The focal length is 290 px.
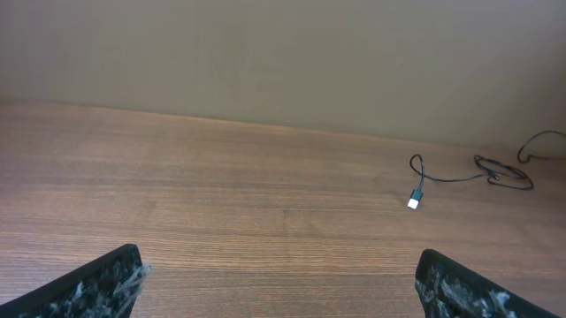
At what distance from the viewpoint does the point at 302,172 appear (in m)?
0.484

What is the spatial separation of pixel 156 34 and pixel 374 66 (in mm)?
433

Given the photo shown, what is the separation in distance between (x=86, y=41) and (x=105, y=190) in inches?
12.76

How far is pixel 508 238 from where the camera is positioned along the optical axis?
0.416 meters

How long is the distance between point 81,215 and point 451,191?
564mm

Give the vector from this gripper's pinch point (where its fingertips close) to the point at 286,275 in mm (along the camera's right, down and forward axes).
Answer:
(4, 88, 206)

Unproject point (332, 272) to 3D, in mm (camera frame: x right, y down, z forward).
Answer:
(54, 123, 313)

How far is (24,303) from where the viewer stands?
0.057 meters

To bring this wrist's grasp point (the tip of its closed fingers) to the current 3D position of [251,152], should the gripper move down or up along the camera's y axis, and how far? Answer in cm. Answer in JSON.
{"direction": "up", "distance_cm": 4.7}

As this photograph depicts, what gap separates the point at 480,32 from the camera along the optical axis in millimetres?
586

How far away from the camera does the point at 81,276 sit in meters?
0.068

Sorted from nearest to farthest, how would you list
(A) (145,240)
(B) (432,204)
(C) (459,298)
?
(C) (459,298)
(A) (145,240)
(B) (432,204)

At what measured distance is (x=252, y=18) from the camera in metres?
0.530

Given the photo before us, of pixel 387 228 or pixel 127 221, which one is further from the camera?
pixel 387 228

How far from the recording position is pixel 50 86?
55.0 cm

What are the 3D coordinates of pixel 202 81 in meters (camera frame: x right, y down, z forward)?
(-0.163, -0.159, 0.580)

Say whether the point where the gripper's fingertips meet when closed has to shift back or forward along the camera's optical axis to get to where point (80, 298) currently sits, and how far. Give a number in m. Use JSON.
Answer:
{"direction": "back", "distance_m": 0.029}

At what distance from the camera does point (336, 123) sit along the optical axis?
0.661 metres

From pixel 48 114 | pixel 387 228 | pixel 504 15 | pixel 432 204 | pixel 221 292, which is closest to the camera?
pixel 221 292

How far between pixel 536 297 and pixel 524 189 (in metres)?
0.317

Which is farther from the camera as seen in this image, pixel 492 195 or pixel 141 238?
pixel 492 195

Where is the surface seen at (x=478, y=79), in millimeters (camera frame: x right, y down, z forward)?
(440, -181, 640)

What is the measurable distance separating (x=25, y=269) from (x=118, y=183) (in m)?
0.144

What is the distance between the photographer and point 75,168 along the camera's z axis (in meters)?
0.395

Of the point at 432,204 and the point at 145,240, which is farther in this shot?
the point at 432,204

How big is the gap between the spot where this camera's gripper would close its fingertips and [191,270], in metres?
0.226

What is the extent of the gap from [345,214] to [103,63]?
0.520 meters
